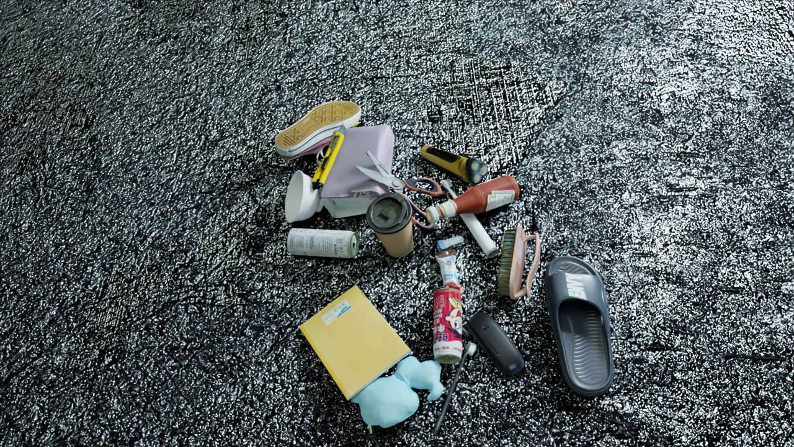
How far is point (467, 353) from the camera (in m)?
1.018
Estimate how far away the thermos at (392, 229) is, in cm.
115.7
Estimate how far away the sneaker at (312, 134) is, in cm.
137.4
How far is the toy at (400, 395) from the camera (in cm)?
101.8
